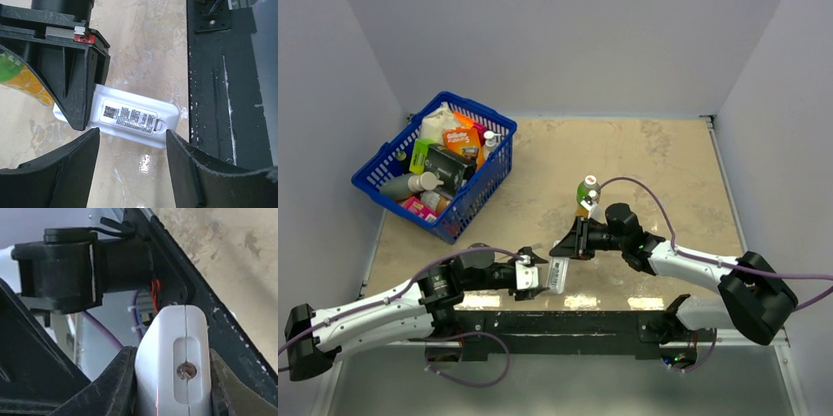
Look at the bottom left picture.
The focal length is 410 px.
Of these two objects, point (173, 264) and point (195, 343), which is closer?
point (195, 343)

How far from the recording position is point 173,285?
0.424 metres

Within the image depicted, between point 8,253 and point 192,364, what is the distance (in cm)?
35.8

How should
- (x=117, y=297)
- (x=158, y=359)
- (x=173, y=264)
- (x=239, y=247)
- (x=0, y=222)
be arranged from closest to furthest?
(x=158, y=359) < (x=239, y=247) < (x=173, y=264) < (x=117, y=297) < (x=0, y=222)

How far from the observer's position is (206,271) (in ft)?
1.247

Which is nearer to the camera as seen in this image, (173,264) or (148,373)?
(148,373)

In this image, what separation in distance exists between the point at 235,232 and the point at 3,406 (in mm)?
230

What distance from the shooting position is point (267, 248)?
28.9 cm

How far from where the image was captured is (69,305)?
41.5 cm

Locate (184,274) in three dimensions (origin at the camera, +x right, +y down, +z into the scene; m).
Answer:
(0.046, -0.039, 0.410)

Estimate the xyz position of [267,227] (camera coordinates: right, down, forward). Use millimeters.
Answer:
(93, -61, 286)

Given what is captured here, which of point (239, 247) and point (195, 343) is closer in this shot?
point (195, 343)

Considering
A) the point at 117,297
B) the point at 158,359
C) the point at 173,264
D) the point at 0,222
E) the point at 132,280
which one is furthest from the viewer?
the point at 0,222

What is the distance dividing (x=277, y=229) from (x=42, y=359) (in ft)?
0.606

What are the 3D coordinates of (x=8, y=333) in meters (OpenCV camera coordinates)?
(-0.061, 0.010, 0.196)

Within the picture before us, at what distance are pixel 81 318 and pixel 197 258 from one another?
1.851ft

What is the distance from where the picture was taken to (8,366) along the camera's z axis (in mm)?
182

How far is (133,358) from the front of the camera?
0.125 metres

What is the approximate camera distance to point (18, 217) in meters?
0.705

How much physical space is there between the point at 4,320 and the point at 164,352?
12.0 cm

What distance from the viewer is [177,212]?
421 mm

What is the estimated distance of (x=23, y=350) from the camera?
188 mm
